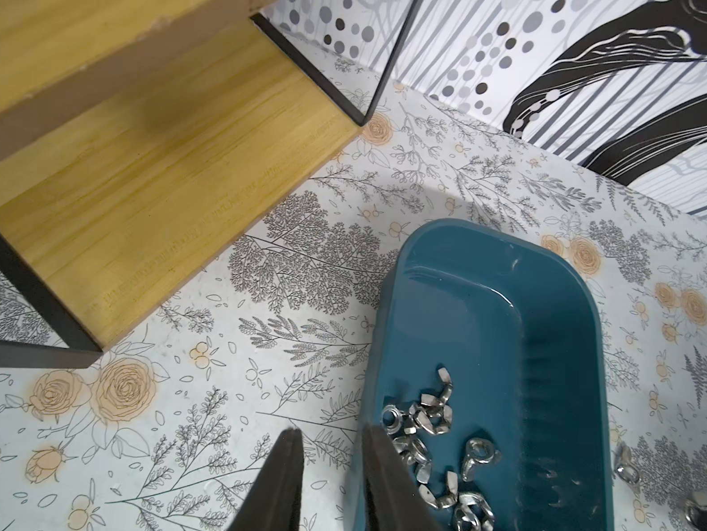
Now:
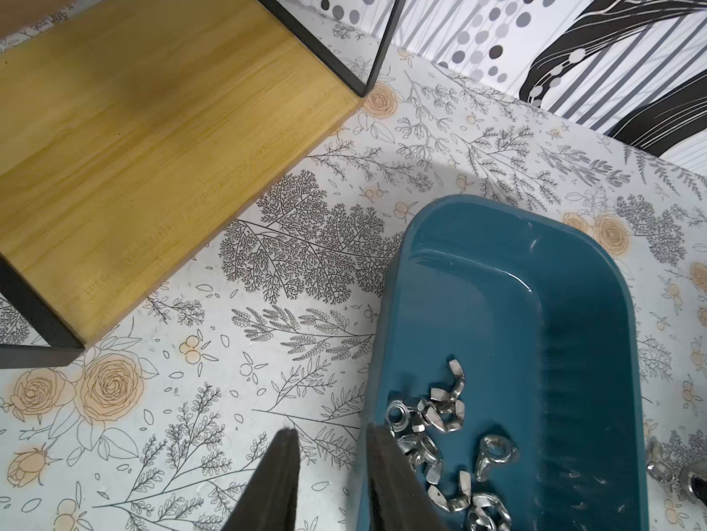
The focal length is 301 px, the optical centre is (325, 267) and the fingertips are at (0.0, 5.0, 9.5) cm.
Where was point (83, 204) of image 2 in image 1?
[104, 218]
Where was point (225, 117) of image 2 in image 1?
[236, 141]
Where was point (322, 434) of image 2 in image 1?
[321, 436]
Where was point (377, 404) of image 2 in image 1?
[374, 405]
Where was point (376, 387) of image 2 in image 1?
[371, 392]
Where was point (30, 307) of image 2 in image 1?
[52, 313]
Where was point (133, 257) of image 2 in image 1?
[149, 268]
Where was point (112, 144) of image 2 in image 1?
[131, 163]
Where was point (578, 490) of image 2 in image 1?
[555, 489]
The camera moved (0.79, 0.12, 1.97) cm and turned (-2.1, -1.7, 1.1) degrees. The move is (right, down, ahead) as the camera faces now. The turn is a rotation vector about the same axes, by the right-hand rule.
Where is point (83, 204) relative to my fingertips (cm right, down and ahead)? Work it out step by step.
In image 1: (104, 218)
Lens distortion: small
Without the rotation = (104, 218) rotated by (2.1, 1.7, -1.1) degrees = (115, 212)
Parallax in x = 115 − 83 = 32 px
Pixels from centre = 115 − 325 = -210 px
Depth = (focal length × move right − pixels from centre × move ahead) ÷ parallax = (301 × 0.79 − (-210) × 1.97) ÷ 32 = (237.79 − (-413.7)) ÷ 32 = 651.49 ÷ 32 = 20.4 cm
Right of the camera ≈ -16.4 cm
Down from the camera ≈ -4.0 cm
Offset = (right, down, depth) − fingertips = (-16.4, -4.0, 20.4) − (0.0, 5.0, 9.5) = (-16.4, -9.0, 10.9) cm
Between the fingers? no
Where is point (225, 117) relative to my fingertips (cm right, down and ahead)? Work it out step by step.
In image 1: (236, 141)
Lens distortion: small
Without the rotation = (236, 141) rotated by (2.1, 1.7, -1.1) degrees = (242, 131)
Parallax in x = 242 − 225 = 17 px
Pixels from centre = 242 − 325 = -83 px
Depth = (focal length × move right − pixels from centre × move ahead) ÷ parallax = (301 × 0.79 − (-83) × 1.97) ÷ 17 = (237.79 − (-163.51)) ÷ 17 = 401.3 ÷ 17 = 23.6 cm
Right of the camera ≈ -7.9 cm
Down from the camera ≈ -11.1 cm
Offset = (right, down, depth) − fingertips = (-7.9, -11.1, 23.6) − (0.0, 5.0, 9.5) = (-7.9, -16.1, 14.1) cm
Between the fingers? no
